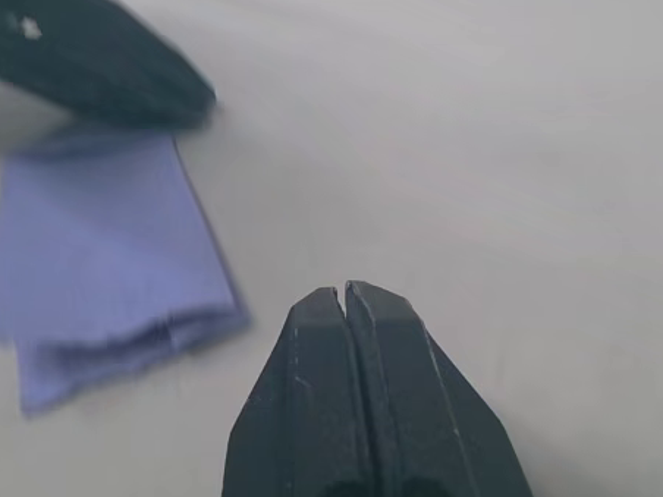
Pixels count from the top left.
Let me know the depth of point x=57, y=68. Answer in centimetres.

~15.7 cm

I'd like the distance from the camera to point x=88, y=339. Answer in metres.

~0.128 m

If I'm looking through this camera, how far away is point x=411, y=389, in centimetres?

~6.8 cm

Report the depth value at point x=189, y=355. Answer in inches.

~5.0 in

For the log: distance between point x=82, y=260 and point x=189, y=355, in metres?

~0.043 m

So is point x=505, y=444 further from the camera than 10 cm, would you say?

Nope

